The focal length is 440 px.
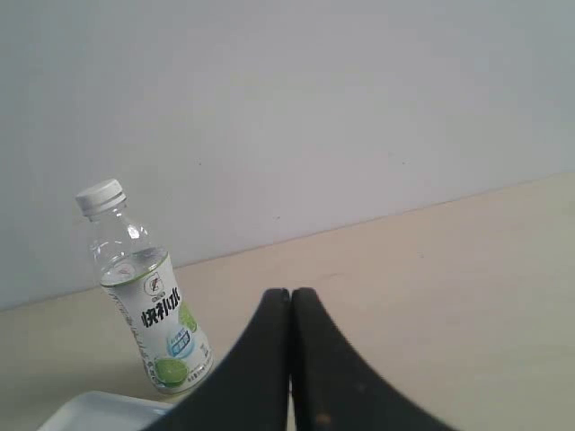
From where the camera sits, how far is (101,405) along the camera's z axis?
487mm

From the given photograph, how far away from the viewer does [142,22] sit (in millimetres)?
630

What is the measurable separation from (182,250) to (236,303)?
0.211 m

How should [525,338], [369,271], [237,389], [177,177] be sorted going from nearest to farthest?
[237,389]
[525,338]
[369,271]
[177,177]

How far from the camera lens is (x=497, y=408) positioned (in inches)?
13.77

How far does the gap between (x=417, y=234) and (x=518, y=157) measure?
0.204 meters

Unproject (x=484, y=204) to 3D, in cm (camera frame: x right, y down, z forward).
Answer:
(29.5, 0.7, 66.2)

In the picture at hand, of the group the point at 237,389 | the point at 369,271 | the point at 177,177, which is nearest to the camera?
the point at 237,389

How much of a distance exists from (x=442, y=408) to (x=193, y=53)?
1.769 feet

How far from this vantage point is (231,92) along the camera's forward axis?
0.661 m

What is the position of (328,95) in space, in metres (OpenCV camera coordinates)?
(0.062, -0.154, 0.656)

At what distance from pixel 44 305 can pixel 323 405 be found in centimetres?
85.7

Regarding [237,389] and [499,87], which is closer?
[237,389]

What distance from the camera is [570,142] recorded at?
0.663 m

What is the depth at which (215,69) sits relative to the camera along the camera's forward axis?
649mm

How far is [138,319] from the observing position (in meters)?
0.447

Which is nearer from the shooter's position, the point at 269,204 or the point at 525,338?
the point at 525,338

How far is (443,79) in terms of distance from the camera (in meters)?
0.637

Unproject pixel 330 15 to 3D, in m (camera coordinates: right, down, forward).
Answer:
(0.060, -0.253, 0.613)

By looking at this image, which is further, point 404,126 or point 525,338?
point 404,126

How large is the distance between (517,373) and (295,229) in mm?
423

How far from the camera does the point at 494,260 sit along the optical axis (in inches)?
20.74

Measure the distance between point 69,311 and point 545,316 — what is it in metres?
0.685
